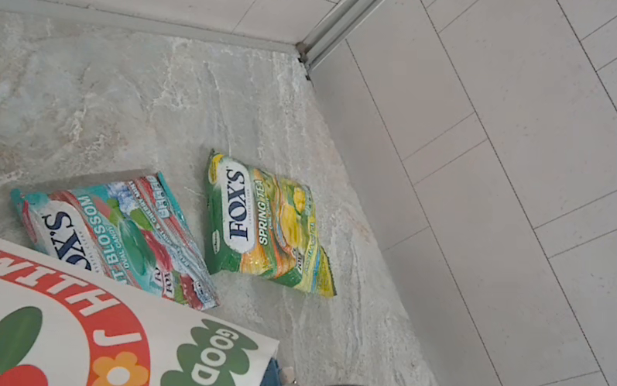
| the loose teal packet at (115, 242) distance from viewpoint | 436 mm |
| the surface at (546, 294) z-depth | 660 mm |
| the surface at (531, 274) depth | 671 mm |
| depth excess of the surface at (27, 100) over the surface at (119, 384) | 315 mm |
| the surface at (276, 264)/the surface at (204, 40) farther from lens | the surface at (204, 40) |
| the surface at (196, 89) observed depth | 620 mm |
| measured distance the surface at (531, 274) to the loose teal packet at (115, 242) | 509 mm |
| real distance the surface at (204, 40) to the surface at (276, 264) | 293 mm |
